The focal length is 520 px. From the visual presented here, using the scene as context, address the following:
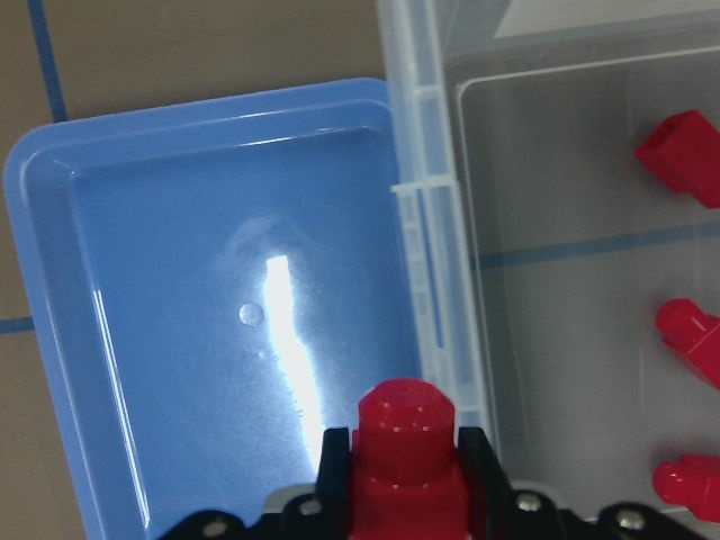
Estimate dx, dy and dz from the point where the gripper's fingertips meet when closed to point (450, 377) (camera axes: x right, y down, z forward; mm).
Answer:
(19, -20, 26)

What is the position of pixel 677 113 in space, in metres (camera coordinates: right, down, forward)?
(0.197, -0.100, 0.326)

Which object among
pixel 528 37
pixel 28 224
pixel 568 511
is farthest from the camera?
pixel 28 224

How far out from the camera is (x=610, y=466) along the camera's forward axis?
1.184 feet

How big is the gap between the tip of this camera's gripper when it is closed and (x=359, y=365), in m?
0.201

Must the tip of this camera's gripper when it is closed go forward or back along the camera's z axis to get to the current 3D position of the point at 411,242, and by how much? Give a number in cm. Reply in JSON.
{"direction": "forward", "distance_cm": 2.5}

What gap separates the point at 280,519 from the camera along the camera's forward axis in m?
0.105

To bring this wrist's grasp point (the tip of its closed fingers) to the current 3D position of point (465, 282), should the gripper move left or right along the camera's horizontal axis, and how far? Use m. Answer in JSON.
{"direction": "right", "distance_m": 0.023}

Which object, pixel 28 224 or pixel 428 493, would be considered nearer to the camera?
pixel 428 493

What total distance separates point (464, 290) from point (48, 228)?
28.7cm

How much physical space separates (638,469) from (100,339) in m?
0.384

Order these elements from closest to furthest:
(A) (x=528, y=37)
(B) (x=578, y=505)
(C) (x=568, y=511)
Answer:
(C) (x=568, y=511) → (A) (x=528, y=37) → (B) (x=578, y=505)

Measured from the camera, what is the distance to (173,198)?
1.142ft

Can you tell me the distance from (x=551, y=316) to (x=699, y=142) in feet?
0.437

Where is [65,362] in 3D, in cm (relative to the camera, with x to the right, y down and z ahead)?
(-19.5, 6.0, 34.3)

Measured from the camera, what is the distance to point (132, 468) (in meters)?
0.378

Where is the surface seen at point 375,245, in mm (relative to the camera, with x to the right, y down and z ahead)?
(8, -18, 347)

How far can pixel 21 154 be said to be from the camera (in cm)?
32.1

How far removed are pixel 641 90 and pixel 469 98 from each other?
0.350ft

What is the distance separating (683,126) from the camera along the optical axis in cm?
29.6

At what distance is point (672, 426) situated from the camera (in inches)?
13.98

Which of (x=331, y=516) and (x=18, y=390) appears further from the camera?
(x=18, y=390)

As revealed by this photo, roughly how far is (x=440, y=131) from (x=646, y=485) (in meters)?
0.323

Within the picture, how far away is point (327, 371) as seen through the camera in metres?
0.362

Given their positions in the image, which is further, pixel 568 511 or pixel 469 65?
pixel 469 65

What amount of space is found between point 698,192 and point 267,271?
0.270 m

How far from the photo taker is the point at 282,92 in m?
0.310
